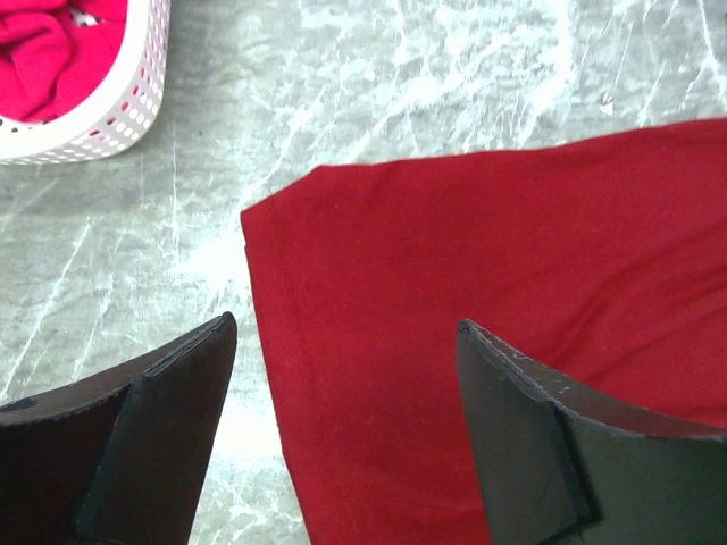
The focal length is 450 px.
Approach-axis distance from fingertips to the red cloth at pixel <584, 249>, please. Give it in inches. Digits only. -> 5.3
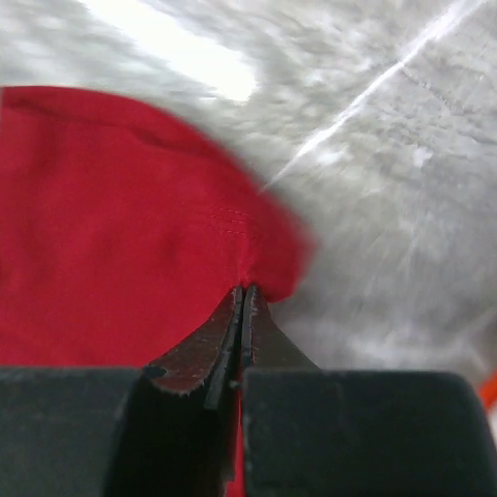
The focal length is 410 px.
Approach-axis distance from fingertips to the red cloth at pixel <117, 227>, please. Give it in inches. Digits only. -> 2.1
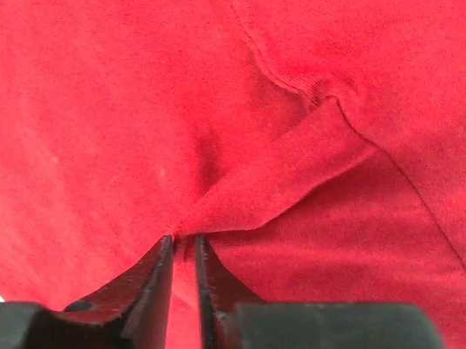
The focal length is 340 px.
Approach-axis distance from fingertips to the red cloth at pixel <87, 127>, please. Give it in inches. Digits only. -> 2.3
